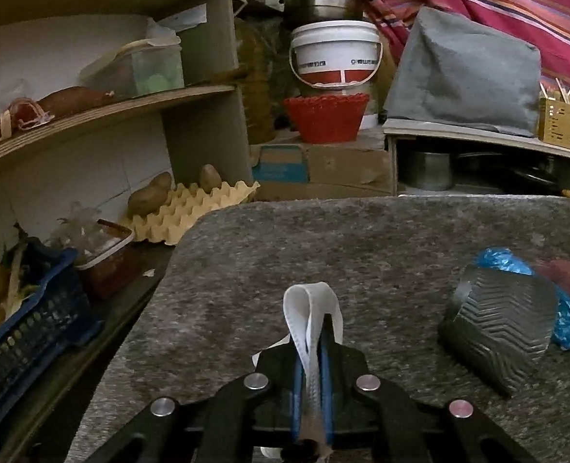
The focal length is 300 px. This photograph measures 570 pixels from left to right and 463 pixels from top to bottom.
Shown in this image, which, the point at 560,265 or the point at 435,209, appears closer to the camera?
the point at 560,265

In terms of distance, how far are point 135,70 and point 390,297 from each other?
1.838 feet

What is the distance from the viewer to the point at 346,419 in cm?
5.8

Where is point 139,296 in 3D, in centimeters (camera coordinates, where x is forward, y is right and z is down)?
(44.4, -24.2, 10.2)

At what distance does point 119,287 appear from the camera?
17.67 inches

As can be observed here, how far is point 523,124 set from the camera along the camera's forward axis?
0.60 m

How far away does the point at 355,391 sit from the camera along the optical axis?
6.5cm

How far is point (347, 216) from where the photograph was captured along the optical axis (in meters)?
0.36

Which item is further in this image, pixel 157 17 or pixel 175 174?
pixel 175 174

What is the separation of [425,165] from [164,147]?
755 millimetres

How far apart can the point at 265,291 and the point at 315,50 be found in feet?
2.74

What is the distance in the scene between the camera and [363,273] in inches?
10.59

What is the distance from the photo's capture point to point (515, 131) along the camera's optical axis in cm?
62.1

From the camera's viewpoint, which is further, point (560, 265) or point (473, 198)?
point (473, 198)

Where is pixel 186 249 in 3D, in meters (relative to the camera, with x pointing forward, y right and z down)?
(0.356, -0.122, 0.021)

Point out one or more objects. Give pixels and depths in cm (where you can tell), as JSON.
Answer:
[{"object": "dark blue crate", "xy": [16, 359]}, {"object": "egg tray", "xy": [185, 208], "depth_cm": 65.7}, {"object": "white bucket", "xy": [335, 54], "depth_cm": 79.2}, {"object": "red basket", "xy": [326, 114], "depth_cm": 70.1}]

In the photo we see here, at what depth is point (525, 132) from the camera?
1.995 feet

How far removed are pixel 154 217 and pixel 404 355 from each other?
1.988ft
